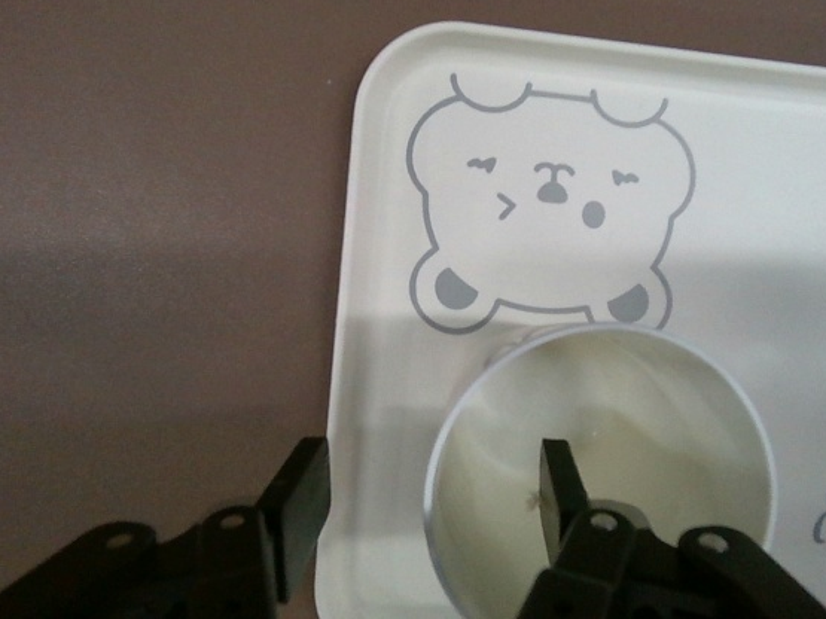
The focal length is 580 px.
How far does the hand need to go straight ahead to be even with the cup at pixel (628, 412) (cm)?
2.7 cm
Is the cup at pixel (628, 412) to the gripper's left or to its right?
right
